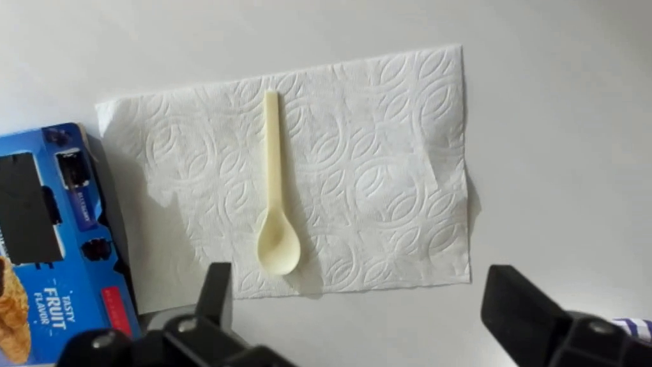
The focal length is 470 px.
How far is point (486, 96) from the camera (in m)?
0.330
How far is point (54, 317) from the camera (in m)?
0.396
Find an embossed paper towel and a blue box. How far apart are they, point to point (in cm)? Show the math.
Embossed paper towel: at (370, 109), depth ≈ 34.4 cm
Blue box: at (1, 192), depth ≈ 36.6 cm
Offset in the image plane ≈ 29.0 cm
Depth offset = 36.6 - 34.4 = 2.2 cm
Straight-line distance = sqrt(offset in the image plane^2 + depth offset^2) = sqrt(29.0^2 + 2.2^2) = 29.1 cm
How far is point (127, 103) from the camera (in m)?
0.368
